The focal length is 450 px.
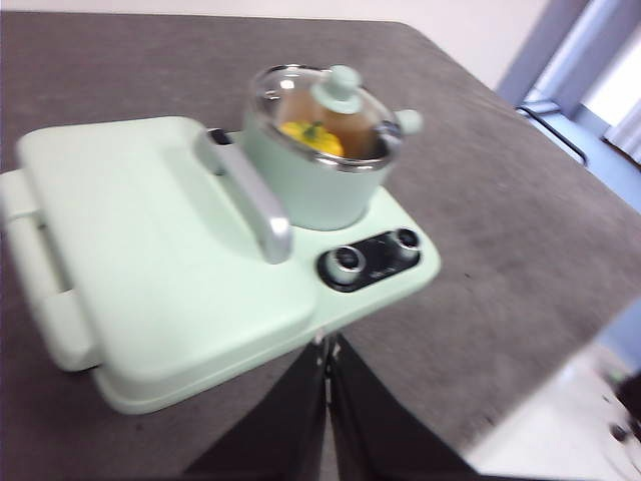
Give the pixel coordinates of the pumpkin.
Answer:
(312, 138)

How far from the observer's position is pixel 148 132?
0.429m

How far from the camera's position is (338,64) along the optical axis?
85.6cm

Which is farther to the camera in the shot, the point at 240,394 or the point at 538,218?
the point at 538,218

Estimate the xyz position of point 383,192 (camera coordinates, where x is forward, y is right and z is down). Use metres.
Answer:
(0.539, 0.065, -0.057)

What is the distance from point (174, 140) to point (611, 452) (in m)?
0.538

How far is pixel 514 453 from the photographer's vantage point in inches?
16.99

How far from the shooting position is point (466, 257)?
1.985 feet

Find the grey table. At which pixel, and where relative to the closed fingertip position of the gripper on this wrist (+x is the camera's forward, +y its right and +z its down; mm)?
[481, 252], offset (499, 208, -15)

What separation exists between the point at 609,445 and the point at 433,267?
258mm

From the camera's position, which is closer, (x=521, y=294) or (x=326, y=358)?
(x=326, y=358)

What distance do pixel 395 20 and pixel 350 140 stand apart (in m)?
0.777

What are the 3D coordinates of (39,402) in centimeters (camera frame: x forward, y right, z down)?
(33.2, -21.0, 11.8)

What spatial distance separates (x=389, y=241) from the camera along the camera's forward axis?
471 mm

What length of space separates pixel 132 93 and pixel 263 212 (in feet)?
1.167

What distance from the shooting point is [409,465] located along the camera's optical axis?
0.068 metres

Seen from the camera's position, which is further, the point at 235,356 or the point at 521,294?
the point at 521,294

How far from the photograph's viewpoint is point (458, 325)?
518mm

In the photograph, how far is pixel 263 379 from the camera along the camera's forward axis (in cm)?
40.0
